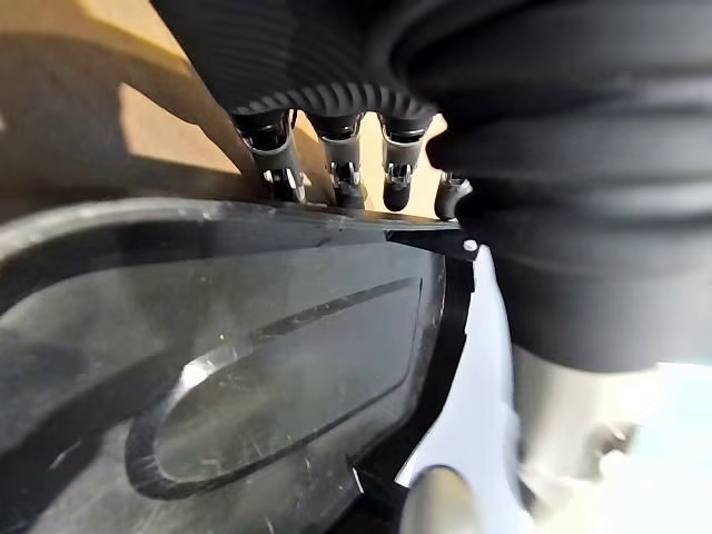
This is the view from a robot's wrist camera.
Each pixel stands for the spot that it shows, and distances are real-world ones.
est. distance point x=621, y=414 to point x=106, y=176:
140mm
est. distance point x=214, y=443 to point x=33, y=139:
117mm
est. distance point x=61, y=444 to point x=600, y=193:
144mm
depth excess of point x=214, y=443 over point x=61, y=444:
42mm
